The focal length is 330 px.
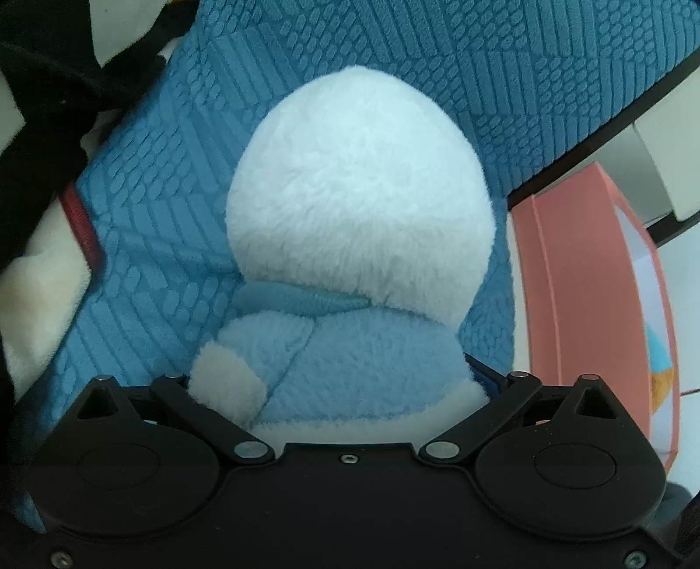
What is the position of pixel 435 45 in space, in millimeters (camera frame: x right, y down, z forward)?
(70, -193, 207)

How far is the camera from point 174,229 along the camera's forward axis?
0.604 feet

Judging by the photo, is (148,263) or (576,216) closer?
(148,263)

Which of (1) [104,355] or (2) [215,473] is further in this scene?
(1) [104,355]

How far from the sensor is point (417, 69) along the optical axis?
0.23 meters

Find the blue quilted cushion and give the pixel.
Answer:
[525, 87]

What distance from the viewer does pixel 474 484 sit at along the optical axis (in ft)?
0.16

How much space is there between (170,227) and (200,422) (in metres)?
0.15

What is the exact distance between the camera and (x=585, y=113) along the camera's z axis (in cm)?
21.2

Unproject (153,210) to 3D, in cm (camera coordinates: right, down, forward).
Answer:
(-12.5, -4.8, 18.1)

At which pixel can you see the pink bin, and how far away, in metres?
[586,280], 0.244 metres

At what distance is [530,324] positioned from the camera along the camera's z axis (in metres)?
0.29

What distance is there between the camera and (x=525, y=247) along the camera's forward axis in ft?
1.03

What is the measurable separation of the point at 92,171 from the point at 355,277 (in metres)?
0.20

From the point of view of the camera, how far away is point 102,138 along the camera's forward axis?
0.554 ft

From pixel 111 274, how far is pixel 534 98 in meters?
0.35

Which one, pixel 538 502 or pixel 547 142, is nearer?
pixel 538 502

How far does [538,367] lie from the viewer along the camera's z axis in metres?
0.27

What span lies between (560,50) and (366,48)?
0.17 m
